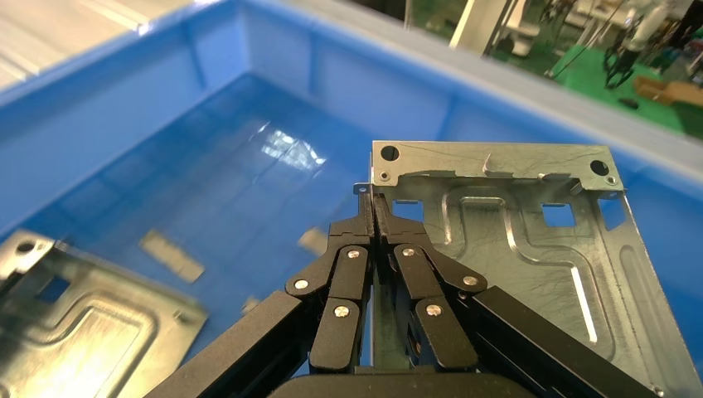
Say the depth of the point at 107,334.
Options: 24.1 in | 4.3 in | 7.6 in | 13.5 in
7.6 in
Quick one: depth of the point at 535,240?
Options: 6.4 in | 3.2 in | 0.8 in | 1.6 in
6.4 in
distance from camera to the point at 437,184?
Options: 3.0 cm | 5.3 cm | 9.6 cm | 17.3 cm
17.3 cm
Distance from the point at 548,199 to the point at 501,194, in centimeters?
2.2 cm
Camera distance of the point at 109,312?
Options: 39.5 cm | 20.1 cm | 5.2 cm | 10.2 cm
20.1 cm
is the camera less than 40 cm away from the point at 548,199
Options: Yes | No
Yes
